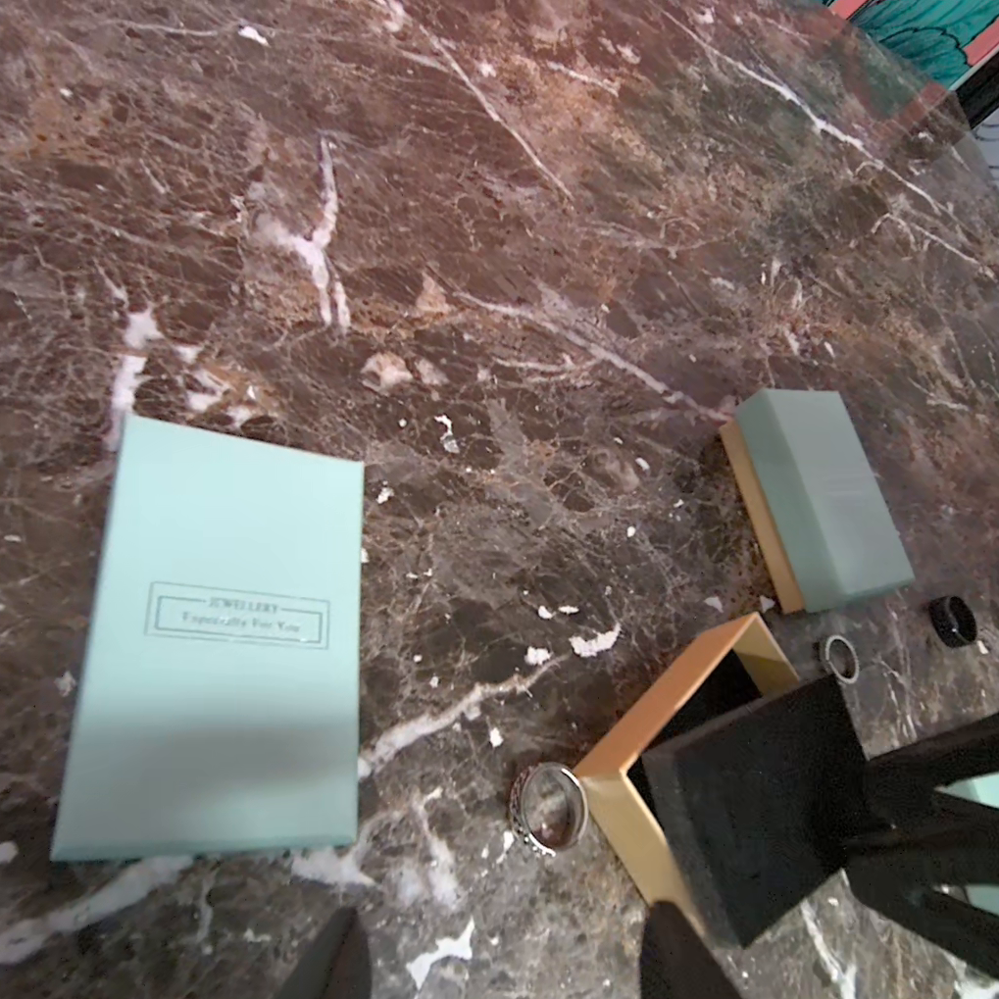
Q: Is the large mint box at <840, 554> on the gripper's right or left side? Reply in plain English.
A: In this image, the large mint box at <840, 554> sits on the gripper's right.
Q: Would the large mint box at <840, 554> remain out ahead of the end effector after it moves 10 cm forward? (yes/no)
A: yes
